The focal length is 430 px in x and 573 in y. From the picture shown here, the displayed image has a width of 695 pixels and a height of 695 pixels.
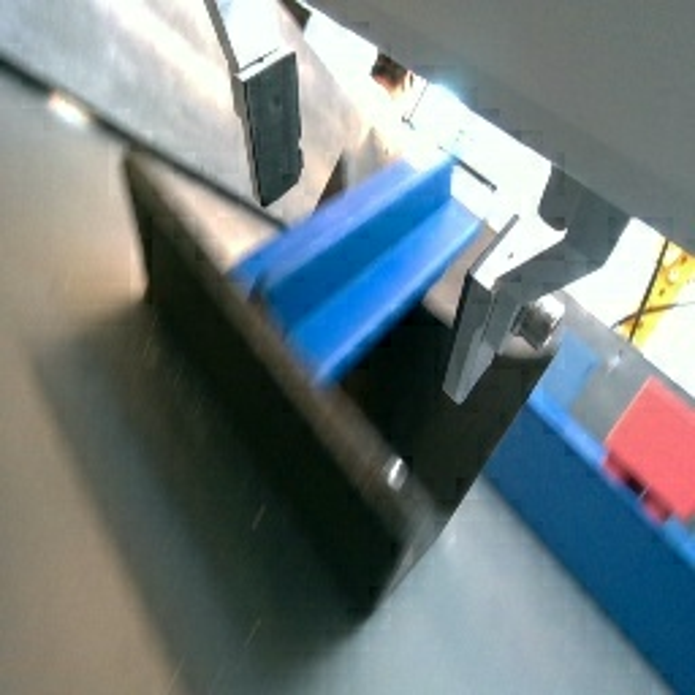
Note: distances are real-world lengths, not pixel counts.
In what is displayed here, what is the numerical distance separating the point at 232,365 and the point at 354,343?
0.04 m

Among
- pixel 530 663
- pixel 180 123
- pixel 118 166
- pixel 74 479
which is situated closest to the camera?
pixel 74 479

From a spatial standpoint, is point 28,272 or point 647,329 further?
point 647,329

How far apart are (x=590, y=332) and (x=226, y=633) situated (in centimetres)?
58.0

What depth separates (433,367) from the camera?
7.14 inches

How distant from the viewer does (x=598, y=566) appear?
0.817ft

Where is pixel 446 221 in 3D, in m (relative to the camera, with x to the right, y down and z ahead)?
(0.042, -0.037, 0.166)

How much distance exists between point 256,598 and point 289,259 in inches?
2.59

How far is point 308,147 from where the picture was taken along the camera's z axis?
49.7 cm

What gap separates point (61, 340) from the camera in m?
0.11

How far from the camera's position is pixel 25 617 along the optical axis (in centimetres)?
6.6

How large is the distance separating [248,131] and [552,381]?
1.234ft

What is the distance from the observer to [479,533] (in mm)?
211

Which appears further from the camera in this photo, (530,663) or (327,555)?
(530,663)

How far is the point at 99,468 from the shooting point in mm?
94

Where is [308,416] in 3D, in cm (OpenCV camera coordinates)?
(-0.7, 1.2, 9.7)

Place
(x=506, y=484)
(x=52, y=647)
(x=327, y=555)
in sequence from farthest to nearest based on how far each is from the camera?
(x=506, y=484) → (x=327, y=555) → (x=52, y=647)

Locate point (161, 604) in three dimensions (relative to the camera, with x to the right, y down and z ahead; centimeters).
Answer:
(-3.5, 3.7, 8.1)

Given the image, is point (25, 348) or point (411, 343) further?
point (411, 343)

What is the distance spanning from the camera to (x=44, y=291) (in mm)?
124

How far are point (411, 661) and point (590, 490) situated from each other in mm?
190

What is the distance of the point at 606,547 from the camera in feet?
0.81

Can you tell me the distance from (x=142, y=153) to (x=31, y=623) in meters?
0.28
